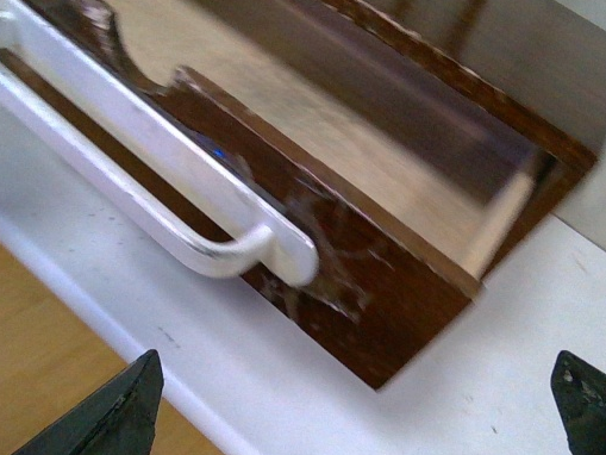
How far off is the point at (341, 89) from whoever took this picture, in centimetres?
About 35.8 cm.
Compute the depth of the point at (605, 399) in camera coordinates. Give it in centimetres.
Estimated at 8.1 cm.
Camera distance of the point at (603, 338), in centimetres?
The camera is 47.1 cm from the point at (603, 338).
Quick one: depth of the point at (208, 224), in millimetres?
211 mm, roughly.
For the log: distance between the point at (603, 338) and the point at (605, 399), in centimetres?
Around 47.3 cm, point to point.
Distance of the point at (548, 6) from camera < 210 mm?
No.
